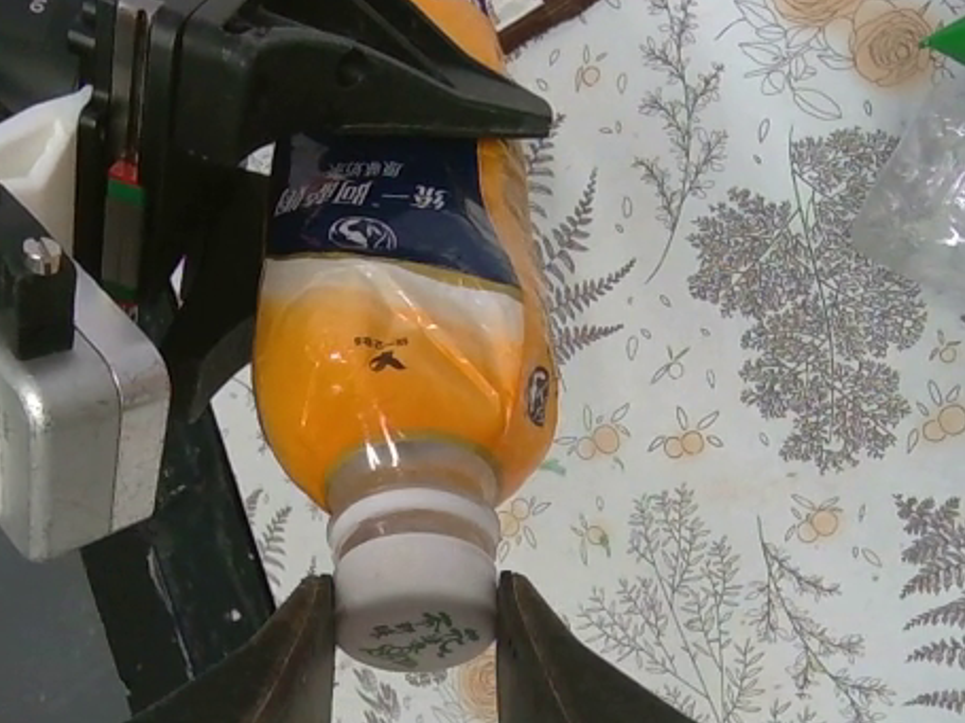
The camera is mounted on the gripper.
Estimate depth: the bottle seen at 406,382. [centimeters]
15.3 centimeters
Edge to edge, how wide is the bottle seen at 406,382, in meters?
0.061 meters
